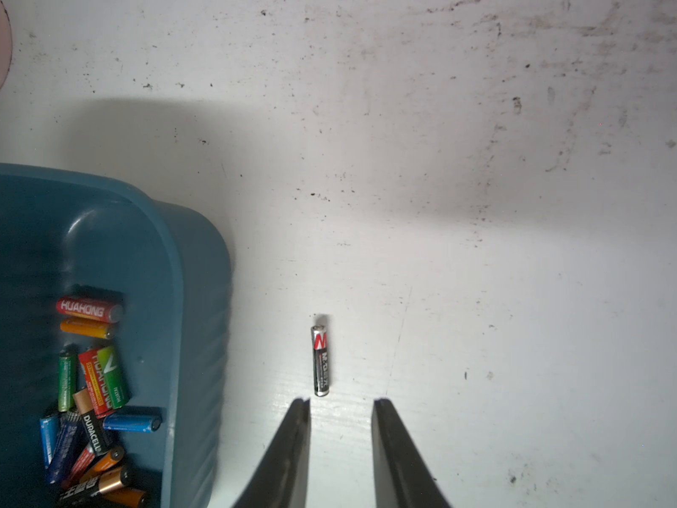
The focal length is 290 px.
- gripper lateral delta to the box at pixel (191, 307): Left 72 mm
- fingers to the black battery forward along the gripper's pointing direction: 74 mm
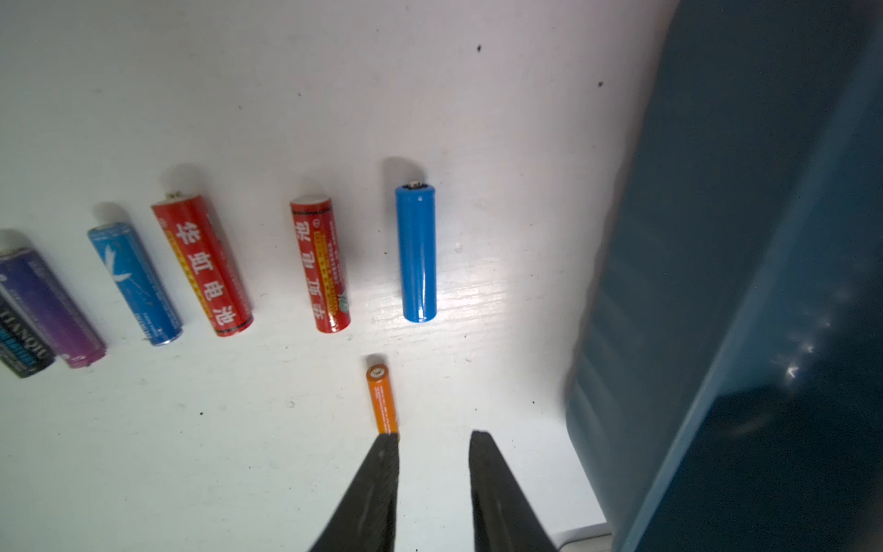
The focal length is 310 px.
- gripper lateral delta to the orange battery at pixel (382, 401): Left 25 mm
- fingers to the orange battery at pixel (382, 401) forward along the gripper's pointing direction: 38 mm
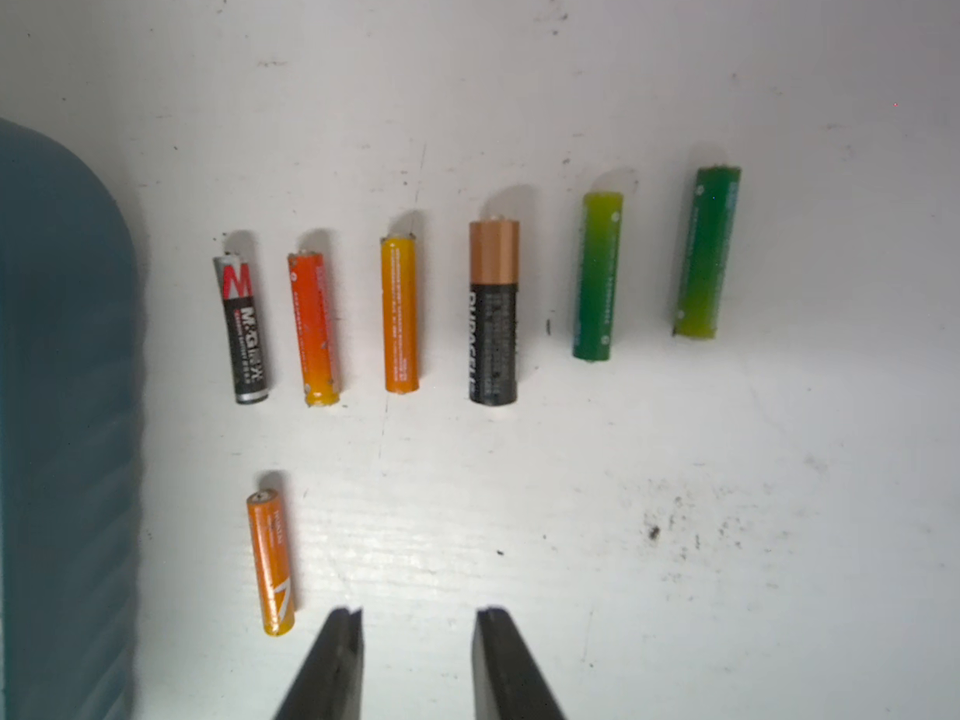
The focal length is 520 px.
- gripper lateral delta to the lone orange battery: Left 43 mm
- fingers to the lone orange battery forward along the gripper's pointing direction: 56 mm
